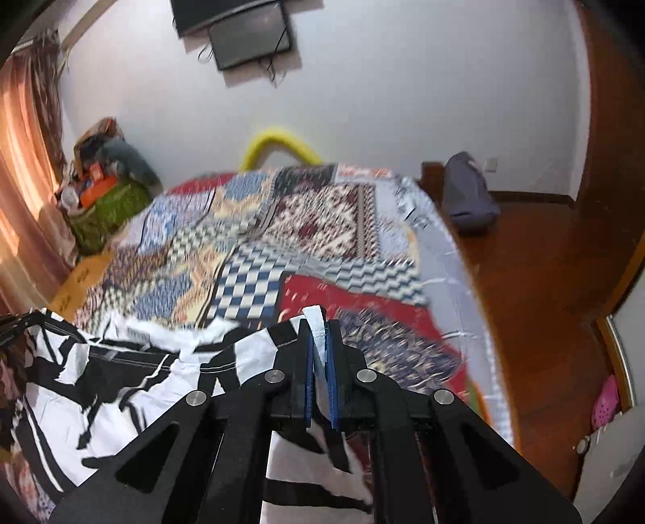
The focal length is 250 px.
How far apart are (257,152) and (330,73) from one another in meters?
0.595

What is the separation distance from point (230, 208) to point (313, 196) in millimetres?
211

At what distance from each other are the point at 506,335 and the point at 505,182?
109.6 cm

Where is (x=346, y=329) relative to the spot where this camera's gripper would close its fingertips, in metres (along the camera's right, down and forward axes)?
(0.024, 0.015, 0.072)

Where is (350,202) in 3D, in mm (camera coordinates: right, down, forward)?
(70, -127, 474)

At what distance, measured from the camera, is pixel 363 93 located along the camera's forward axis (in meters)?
1.012

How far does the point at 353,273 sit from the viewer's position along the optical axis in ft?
1.076

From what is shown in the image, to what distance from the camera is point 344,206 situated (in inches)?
18.48

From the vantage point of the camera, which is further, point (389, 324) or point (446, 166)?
point (446, 166)

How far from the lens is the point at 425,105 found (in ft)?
3.299

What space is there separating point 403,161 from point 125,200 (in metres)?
1.741

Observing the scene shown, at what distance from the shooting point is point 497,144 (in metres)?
1.060

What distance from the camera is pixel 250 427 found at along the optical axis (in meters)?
0.055

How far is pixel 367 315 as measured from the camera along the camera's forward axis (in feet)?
0.673

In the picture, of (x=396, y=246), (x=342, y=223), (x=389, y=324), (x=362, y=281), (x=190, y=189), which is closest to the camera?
(x=389, y=324)

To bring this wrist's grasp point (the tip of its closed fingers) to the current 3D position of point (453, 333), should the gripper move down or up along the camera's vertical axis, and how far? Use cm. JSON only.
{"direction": "down", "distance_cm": 4.4}

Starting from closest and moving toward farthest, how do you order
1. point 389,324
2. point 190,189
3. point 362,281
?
point 389,324
point 362,281
point 190,189

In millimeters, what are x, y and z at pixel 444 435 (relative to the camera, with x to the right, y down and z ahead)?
(34, 44, 48)

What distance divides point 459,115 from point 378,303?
137.7 cm

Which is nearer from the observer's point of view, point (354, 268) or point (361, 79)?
point (354, 268)

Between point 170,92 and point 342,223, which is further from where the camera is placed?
point 170,92

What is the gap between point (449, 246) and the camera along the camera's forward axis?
399mm

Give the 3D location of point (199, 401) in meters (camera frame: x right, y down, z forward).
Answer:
(-0.036, 0.041, 0.063)

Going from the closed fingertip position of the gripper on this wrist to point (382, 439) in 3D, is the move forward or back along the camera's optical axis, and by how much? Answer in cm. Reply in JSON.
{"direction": "back", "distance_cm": 7.9}

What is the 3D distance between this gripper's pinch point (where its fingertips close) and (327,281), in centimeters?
12.5

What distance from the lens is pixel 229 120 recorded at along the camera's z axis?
1.147m

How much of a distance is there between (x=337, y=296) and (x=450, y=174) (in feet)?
4.014
